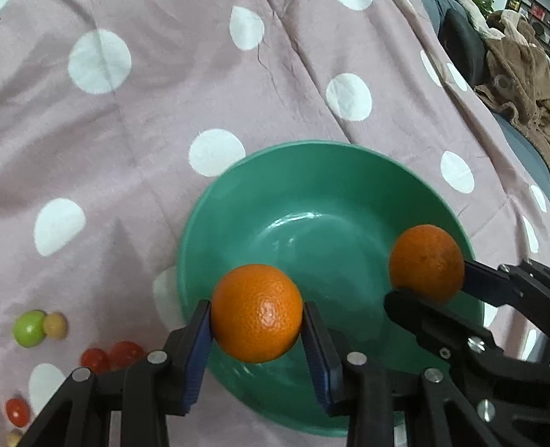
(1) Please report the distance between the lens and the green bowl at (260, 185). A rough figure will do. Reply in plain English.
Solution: The depth of the green bowl at (260, 185) is 21 centimeters.
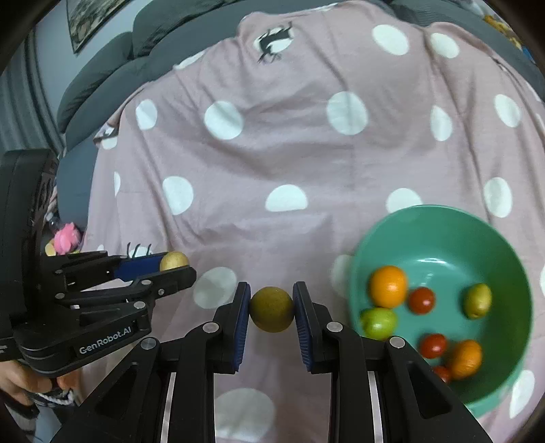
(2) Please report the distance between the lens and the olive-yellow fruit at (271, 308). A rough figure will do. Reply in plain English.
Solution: The depth of the olive-yellow fruit at (271, 308) is 11 centimeters.
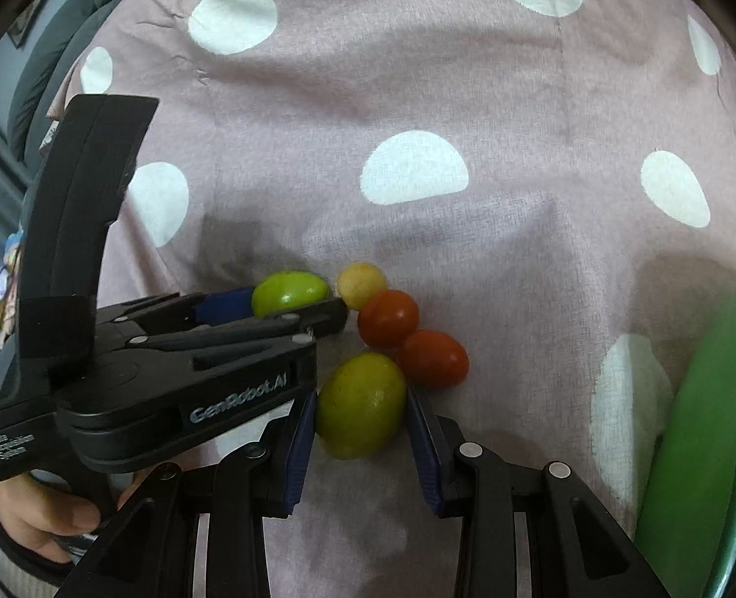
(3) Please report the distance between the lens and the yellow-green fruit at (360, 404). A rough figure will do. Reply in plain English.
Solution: The depth of the yellow-green fruit at (360, 404) is 11 centimeters.
